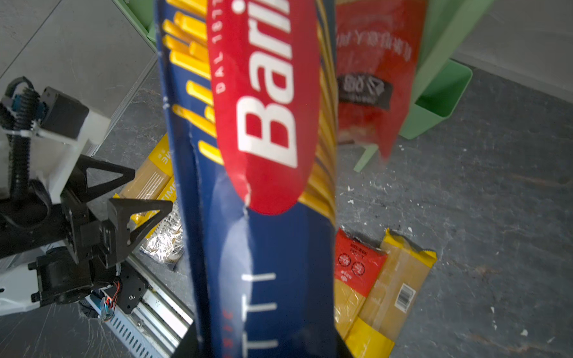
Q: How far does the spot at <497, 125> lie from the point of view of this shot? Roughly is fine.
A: About 0.45 m
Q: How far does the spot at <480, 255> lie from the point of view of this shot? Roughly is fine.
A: About 0.40 m
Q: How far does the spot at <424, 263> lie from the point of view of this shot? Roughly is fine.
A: About 0.39 m
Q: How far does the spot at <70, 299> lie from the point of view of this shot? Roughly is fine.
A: About 0.34 m
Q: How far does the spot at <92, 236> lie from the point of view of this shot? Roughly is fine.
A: About 0.20 m
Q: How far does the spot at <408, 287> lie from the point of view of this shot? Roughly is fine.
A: About 0.38 m
